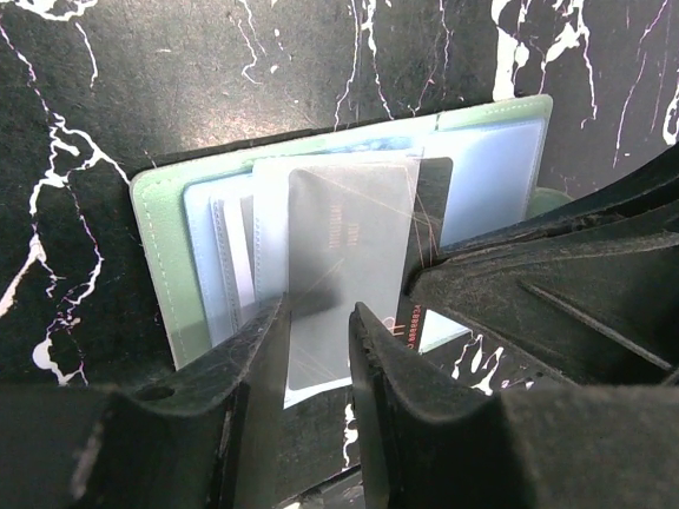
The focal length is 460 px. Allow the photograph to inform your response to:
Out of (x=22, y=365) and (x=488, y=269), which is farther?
(x=488, y=269)

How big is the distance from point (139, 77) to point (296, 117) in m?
0.045

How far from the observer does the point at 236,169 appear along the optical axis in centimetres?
13.0

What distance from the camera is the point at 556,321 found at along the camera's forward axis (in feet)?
0.500

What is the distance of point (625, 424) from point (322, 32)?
0.408ft

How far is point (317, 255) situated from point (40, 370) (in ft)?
0.286

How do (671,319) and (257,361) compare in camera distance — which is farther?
(671,319)

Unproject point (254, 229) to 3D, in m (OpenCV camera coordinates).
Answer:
(-0.025, -0.007, 0.136)

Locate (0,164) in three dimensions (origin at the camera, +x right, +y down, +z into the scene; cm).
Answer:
(-7.8, -2.1, 10.2)

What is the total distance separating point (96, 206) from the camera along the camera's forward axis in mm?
117

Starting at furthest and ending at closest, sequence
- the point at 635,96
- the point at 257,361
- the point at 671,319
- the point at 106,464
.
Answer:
the point at 635,96, the point at 671,319, the point at 257,361, the point at 106,464

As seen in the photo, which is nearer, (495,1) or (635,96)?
(495,1)

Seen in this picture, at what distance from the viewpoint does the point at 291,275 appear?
0.486 ft

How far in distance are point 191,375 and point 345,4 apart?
10.8 centimetres

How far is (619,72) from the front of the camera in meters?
0.209

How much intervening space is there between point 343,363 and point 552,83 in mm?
141

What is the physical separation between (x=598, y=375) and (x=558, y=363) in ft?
0.044

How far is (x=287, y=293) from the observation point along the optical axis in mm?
150

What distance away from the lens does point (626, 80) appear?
0.703 ft

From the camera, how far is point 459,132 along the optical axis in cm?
16.4

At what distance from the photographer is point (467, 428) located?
0.124 feet

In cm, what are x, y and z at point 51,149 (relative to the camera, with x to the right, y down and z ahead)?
(-6.8, -2.5, 10.6)

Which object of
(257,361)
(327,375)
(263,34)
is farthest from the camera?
(327,375)
